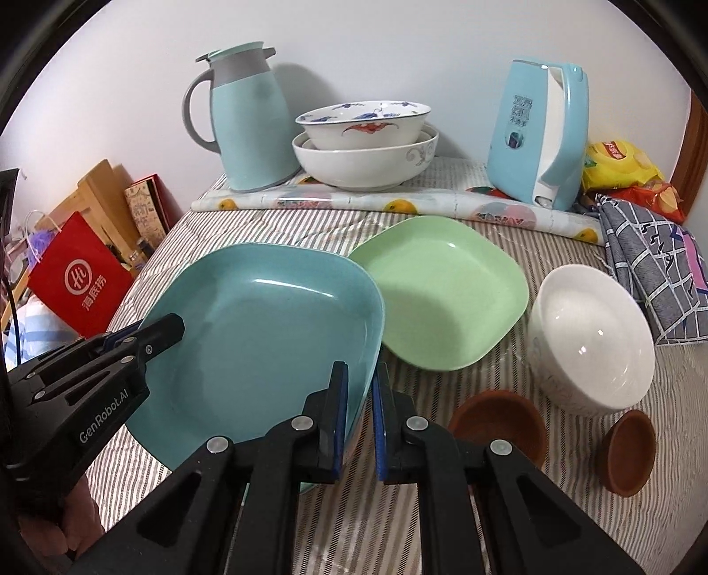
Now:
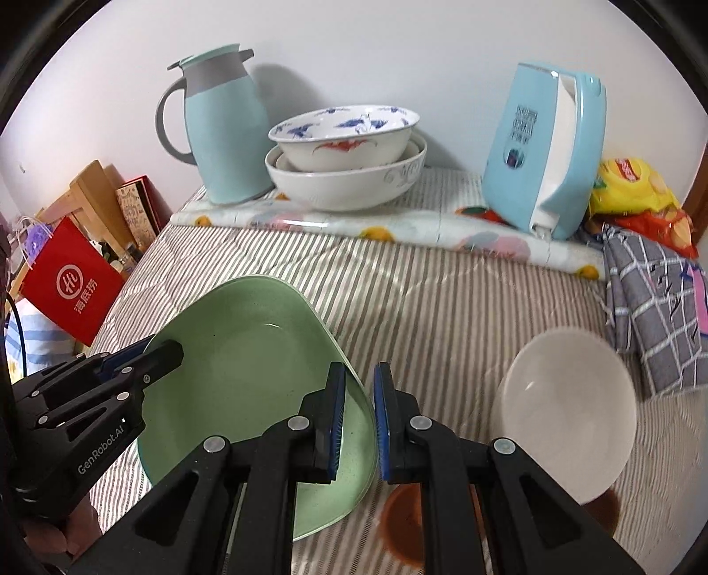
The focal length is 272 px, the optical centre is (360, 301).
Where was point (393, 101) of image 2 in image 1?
[402, 97]
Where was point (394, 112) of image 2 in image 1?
[405, 106]
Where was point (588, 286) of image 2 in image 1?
[589, 249]
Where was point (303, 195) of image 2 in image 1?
[331, 173]
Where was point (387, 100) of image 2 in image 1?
[397, 96]
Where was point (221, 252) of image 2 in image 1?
[248, 230]
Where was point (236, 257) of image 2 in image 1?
[265, 233]
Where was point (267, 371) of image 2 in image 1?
[325, 301]
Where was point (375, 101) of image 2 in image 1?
[386, 97]
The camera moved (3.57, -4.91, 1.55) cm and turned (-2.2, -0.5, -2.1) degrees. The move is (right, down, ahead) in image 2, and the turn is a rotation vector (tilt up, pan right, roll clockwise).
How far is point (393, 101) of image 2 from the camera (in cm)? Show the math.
Same point in image 1: (402, 97)
Lens distortion: too large to triangulate
Depth by eye ≈ 31.3 cm
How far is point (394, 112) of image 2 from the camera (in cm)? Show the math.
Same point in image 1: (405, 106)
Lens distortion: too large to triangulate
Depth by eye ≈ 30.2 cm
